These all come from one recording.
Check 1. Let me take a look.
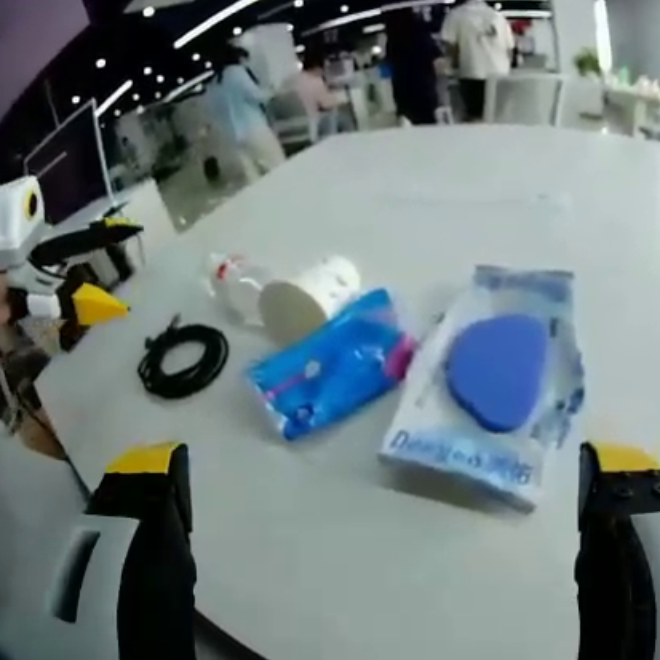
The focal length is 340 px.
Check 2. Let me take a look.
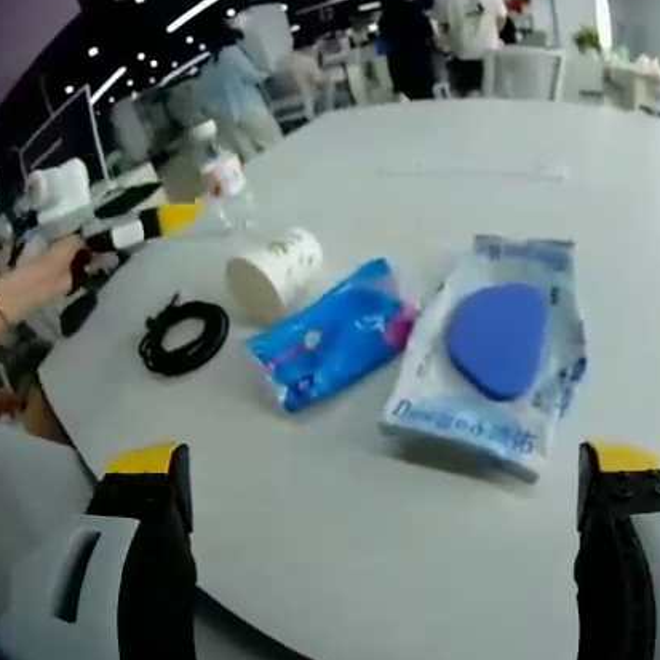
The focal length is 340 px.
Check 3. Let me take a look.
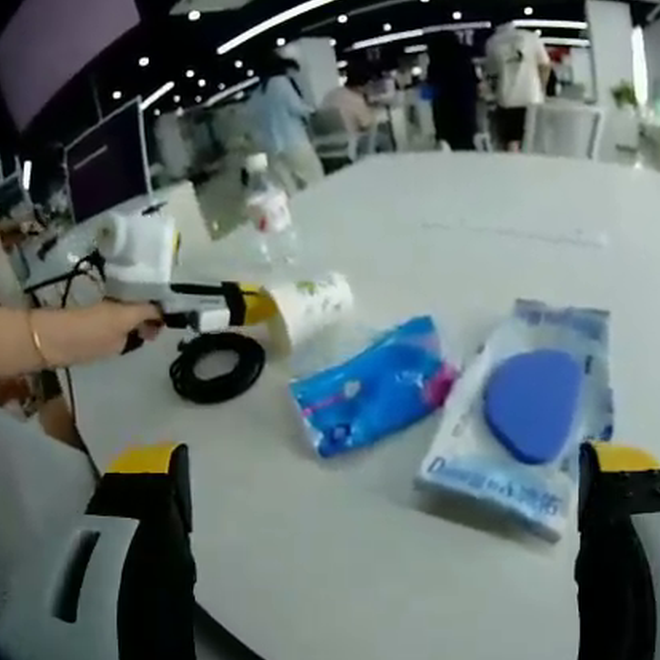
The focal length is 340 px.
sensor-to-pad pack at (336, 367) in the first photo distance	251 mm
